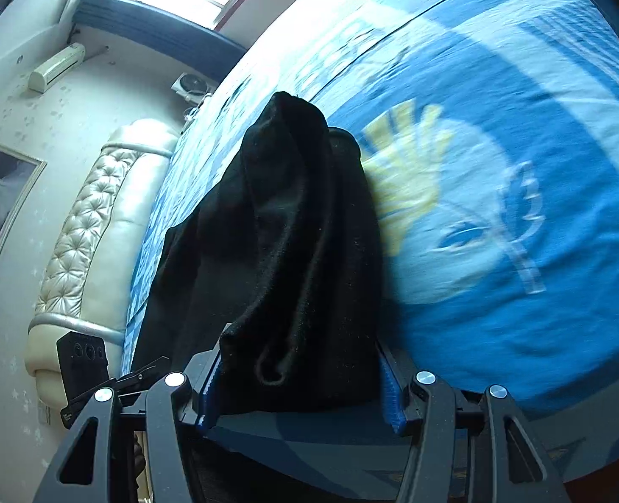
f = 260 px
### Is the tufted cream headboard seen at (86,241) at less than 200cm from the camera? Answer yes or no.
yes

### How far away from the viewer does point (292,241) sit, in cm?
about 10.1cm

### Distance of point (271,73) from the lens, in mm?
about 446mm

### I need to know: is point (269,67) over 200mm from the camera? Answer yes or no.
yes

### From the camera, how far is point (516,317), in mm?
about 72mm

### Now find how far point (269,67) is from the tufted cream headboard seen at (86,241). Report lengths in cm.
about 125.5cm

